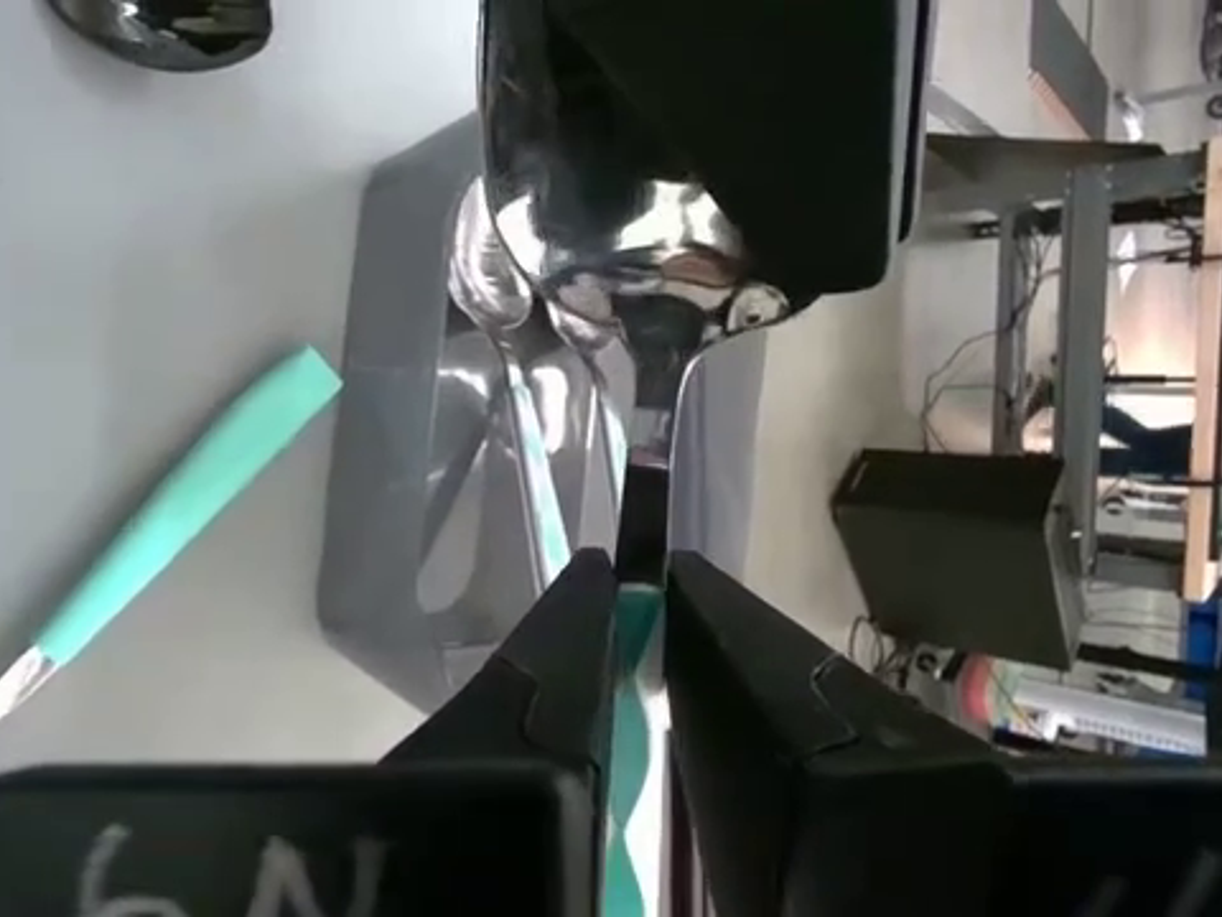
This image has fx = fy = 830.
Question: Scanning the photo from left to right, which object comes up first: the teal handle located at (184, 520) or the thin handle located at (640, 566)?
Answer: the teal handle

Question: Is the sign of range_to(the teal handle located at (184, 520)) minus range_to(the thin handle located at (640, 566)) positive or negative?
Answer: positive

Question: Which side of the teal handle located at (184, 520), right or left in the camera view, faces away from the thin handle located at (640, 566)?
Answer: left

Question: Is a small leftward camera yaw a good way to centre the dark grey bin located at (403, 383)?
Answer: yes

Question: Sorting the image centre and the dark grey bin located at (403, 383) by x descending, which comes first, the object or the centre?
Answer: the centre

